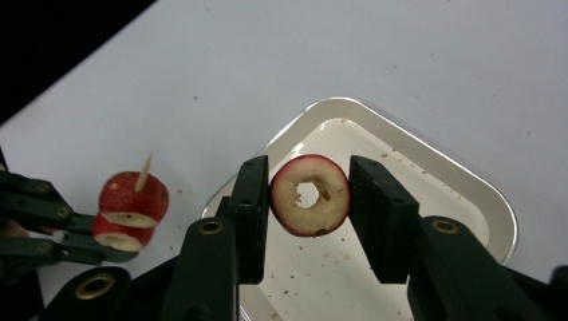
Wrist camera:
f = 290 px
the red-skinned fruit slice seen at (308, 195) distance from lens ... 203 millimeters
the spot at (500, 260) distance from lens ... 143 millimeters
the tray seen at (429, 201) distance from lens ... 178 millimeters
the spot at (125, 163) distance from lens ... 281 millimeters
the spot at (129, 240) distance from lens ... 143 millimeters
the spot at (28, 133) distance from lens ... 357 millimeters
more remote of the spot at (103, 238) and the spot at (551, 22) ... The spot at (551, 22)
